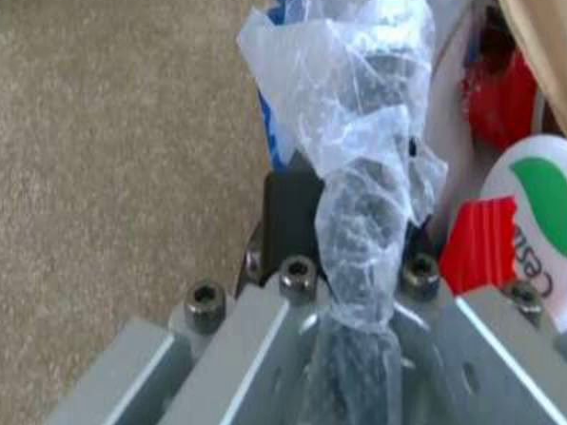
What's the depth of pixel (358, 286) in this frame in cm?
Around 10.4 cm.

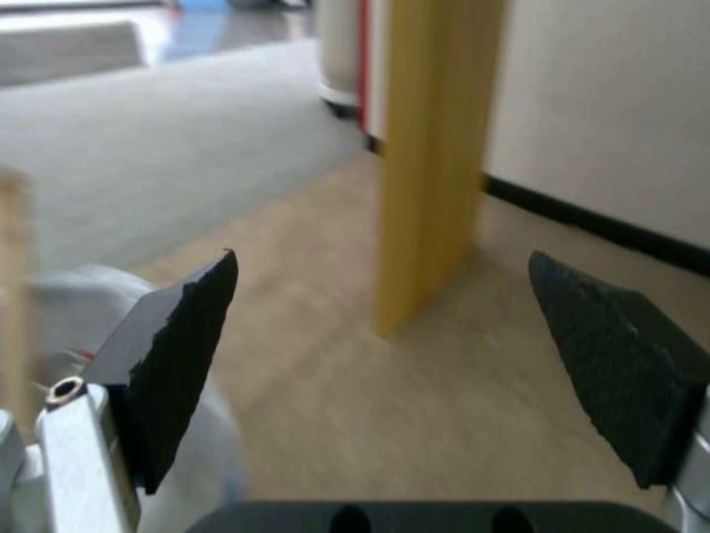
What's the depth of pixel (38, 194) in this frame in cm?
Around 117.3 cm.

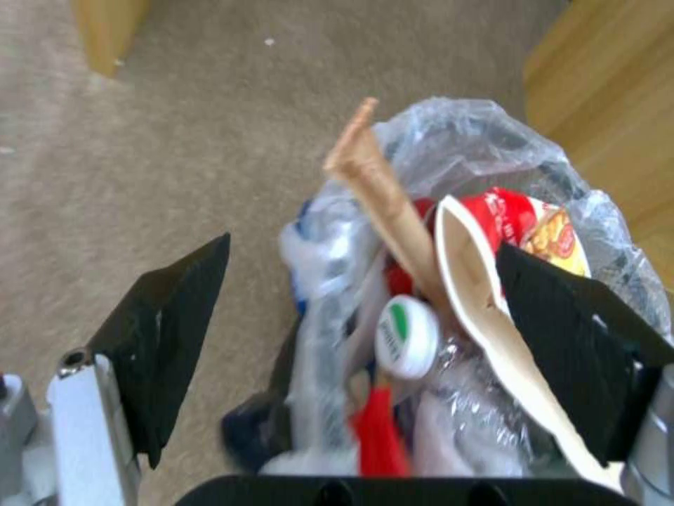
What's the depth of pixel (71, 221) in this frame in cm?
Around 34.7 cm.

